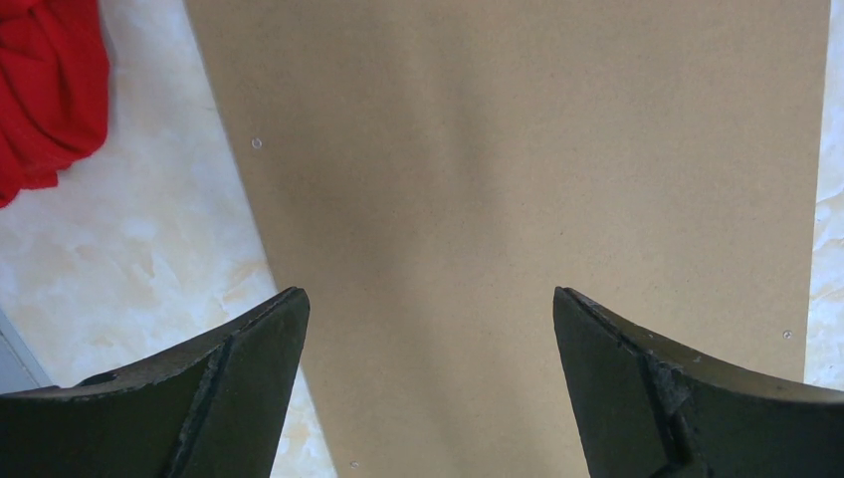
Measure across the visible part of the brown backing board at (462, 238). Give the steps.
True size ≈ 31.1 cm
Opposite edges: (263, 238), (811, 238)
Size in the image = 811 - 263 = 548 px
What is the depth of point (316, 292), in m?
0.237
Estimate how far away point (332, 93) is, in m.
0.208
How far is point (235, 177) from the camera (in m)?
0.216
